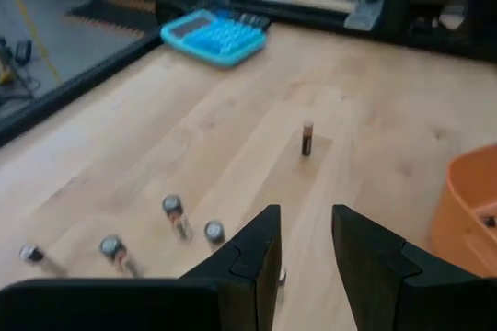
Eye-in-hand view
> If something is placed just left of the silvery cylindrical battery located at x=32, y=254 in the picture, is it on the side of the silvery cylindrical battery located at x=32, y=254 that faces the blue calculator?
no
> Applying a synthetic depth-of-field filter focused right near the lens, which would lose less detail, the small dark-and-silver cylindrical battery located at x=173, y=210 or the blue calculator?
the small dark-and-silver cylindrical battery
> Does the silvery cylindrical battery located at x=32, y=254 lie within pixel columns 0 to width / 2?
yes
> If objects in the photo were listed from top to bottom, which of the blue calculator or the silvery cylindrical battery located at x=32, y=254 would come earlier?
the blue calculator
